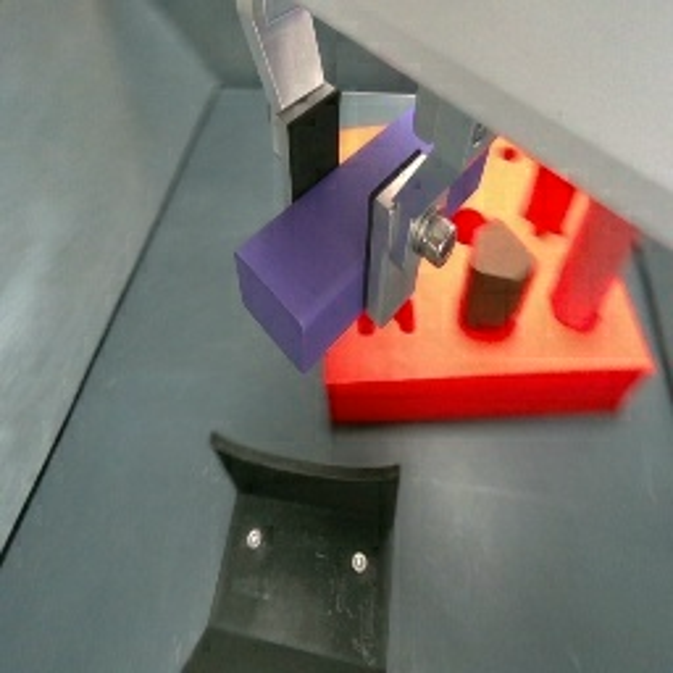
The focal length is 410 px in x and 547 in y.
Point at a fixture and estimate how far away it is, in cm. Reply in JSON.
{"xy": [306, 553], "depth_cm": 28.8}
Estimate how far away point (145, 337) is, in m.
0.39
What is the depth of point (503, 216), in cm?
35.4
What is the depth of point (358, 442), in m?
0.33
